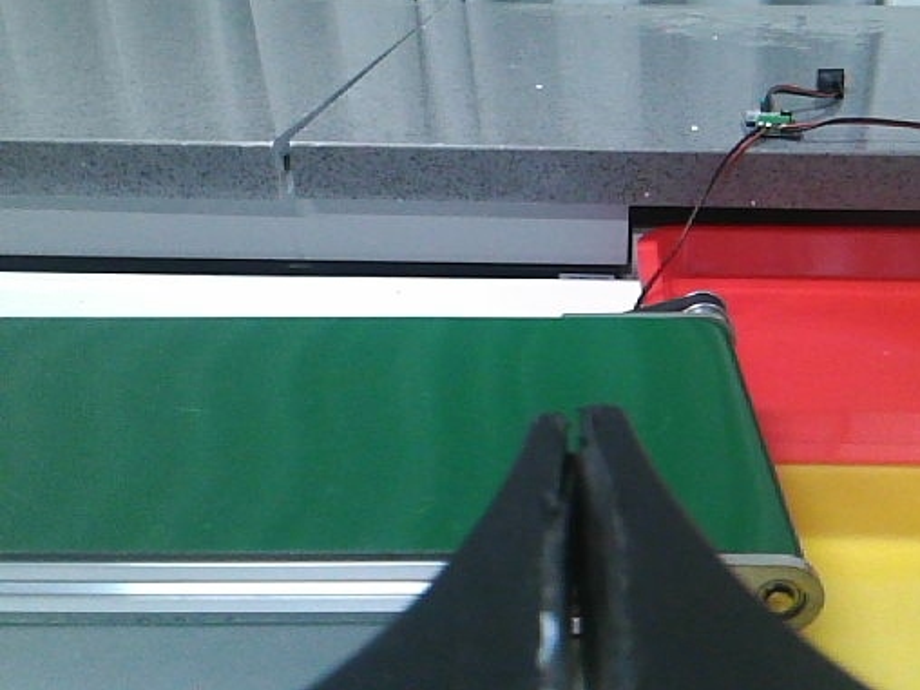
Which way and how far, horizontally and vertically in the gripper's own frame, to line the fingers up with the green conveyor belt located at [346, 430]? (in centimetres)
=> Left by 8.8 cm, then down by 11.2 cm
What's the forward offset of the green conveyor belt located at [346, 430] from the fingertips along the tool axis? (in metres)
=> About 0.185 m
